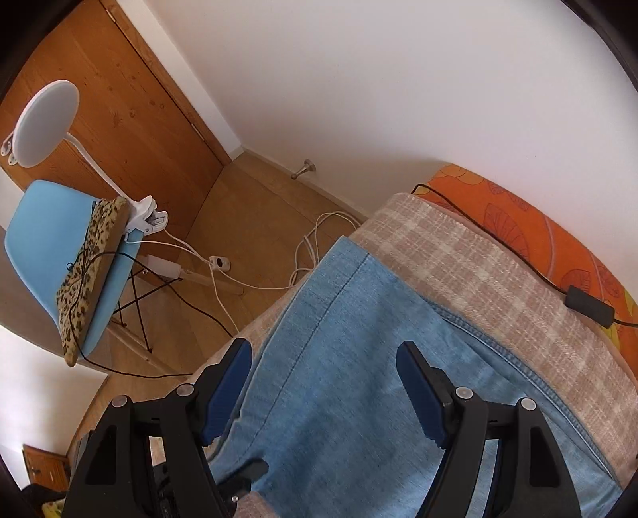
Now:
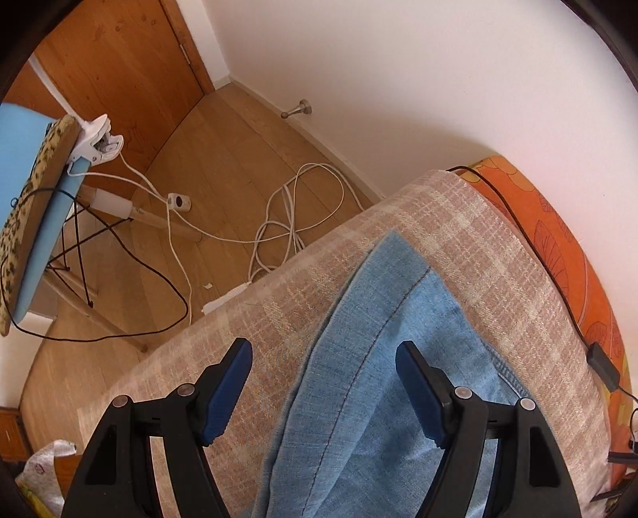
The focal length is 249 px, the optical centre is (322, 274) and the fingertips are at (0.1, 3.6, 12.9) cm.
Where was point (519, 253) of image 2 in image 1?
[464, 234]
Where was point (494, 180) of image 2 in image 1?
[441, 187]
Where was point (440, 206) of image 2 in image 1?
[393, 219]
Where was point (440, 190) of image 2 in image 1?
[393, 208]
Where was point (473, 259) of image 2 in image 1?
[420, 249]
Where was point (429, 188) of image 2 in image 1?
[386, 209]
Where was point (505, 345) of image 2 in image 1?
[458, 303]
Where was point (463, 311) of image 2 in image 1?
[413, 285]
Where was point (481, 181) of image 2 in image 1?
[429, 191]
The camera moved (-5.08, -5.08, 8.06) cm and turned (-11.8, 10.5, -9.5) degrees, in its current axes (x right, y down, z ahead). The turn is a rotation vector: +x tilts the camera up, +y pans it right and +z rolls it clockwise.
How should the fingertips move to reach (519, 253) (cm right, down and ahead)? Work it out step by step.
Match in image 1: (464, 234)
Lens distortion: too large to triangulate
Estimated depth ≈ 15.7 cm
Right of the camera ≈ 16.3 cm
Down from the camera ≈ -1.7 cm
Offset = (right, down, depth) - fingertips = (16.3, -1.7, 15.7) - (0.1, 3.6, 12.9) = (16.2, -5.3, 2.8) cm
Between the fingers? no
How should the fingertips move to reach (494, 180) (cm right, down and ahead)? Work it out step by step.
Match in image 1: (441, 187)
Lens distortion: too large to triangulate
Estimated depth ≈ 19.9 cm
Right of the camera ≈ 17.9 cm
Down from the camera ≈ -9.8 cm
Offset = (right, down, depth) - fingertips = (17.9, -9.8, 19.9) - (0.1, 3.6, 12.9) = (17.8, -13.4, 7.0) cm
Between the fingers? no
